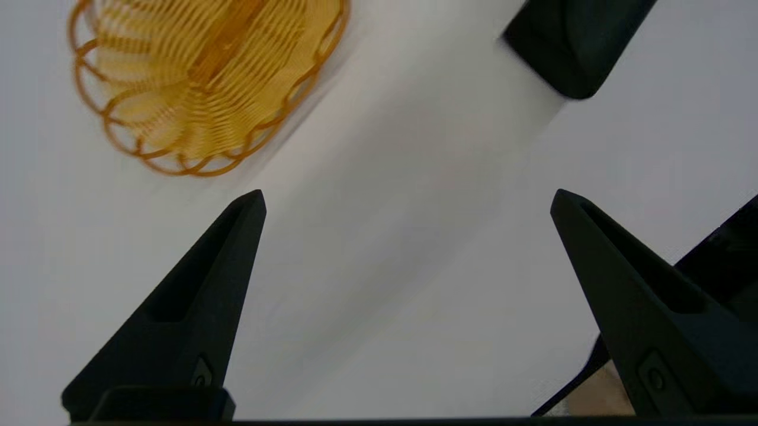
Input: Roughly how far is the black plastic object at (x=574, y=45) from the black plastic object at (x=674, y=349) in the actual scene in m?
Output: 0.223 metres
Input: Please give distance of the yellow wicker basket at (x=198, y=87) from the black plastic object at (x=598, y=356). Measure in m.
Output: 0.401 metres
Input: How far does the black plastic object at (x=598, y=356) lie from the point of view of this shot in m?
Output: 0.354 metres
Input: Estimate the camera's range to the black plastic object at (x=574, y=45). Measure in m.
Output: 0.239 metres
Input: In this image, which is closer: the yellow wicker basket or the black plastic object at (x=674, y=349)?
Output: The black plastic object
